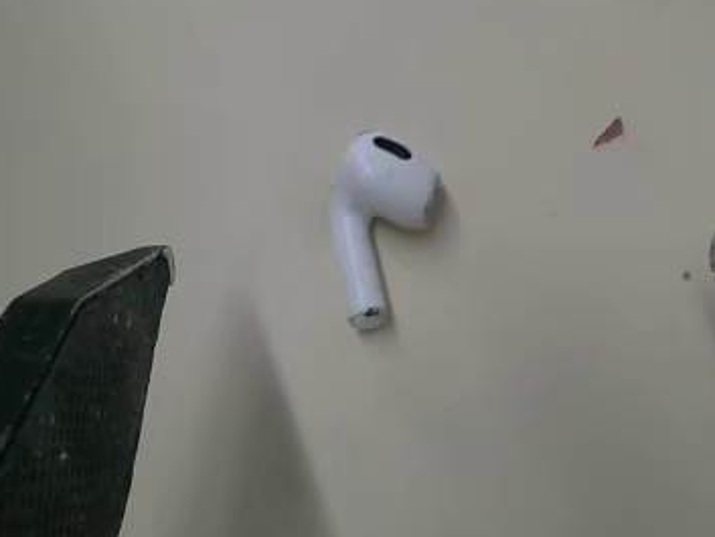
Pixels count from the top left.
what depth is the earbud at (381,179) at The estimated depth of the earbud at (381,179) from the camera is 131 mm.
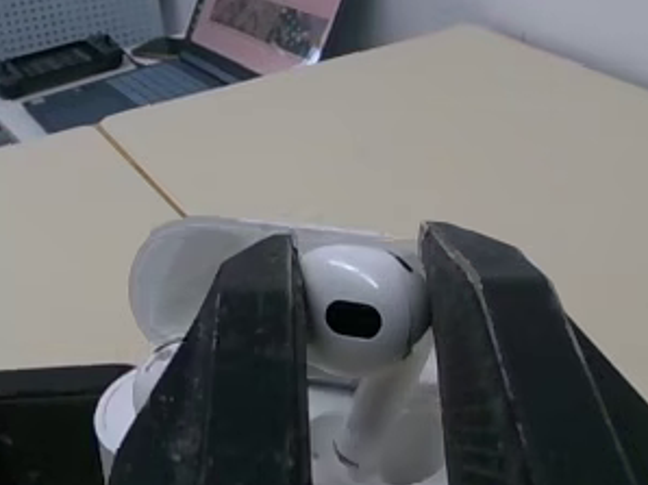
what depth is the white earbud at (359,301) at The estimated depth of the white earbud at (359,301) from the camera is 96 mm.
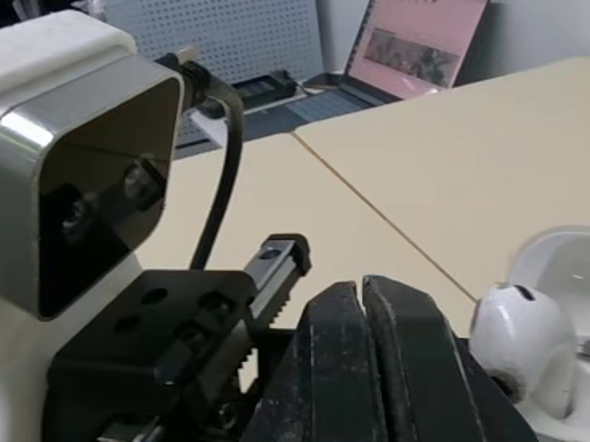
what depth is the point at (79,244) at The estimated depth of the point at (79,244) from the camera is 122 mm.
